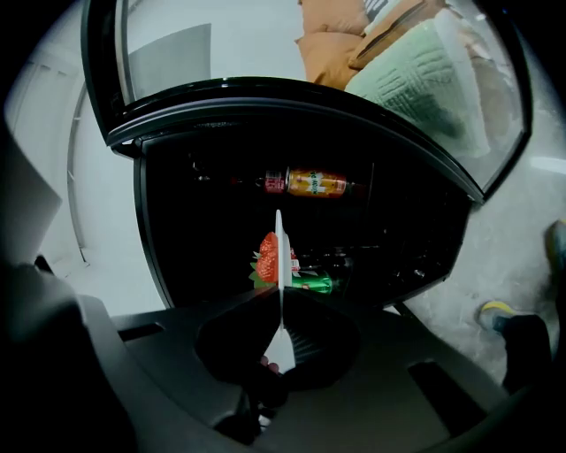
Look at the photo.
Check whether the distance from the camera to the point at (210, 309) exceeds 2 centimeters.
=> Yes.
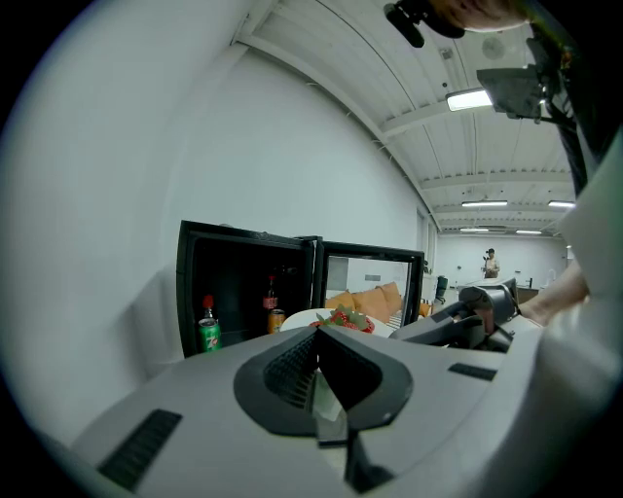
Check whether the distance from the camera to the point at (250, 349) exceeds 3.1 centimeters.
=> Yes.
